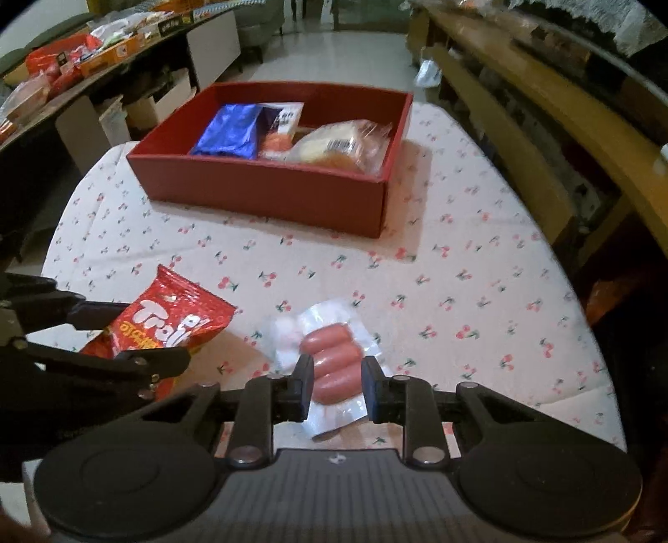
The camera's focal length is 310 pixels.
### need distance the red box at <267, 192> to the wooden bench at <507, 131>
(Unit: cm)
33.9 centimetres

### What is the depth value of the surface at <444, 167> in cm?
33.7 centimetres

### Nearer to camera: the red box at <267, 192>, or the wooden bench at <507, 131>?
The red box

### the camera and the surface at <226, 167> less than 13 centimetres apart?
No

### Tell me the distance from the viewpoint to the surface at <214, 308>. (Unit: cm)
19.0 centimetres

### depth from camera for the surface at <98, 365>
(Unit: cm)
9.8 centimetres

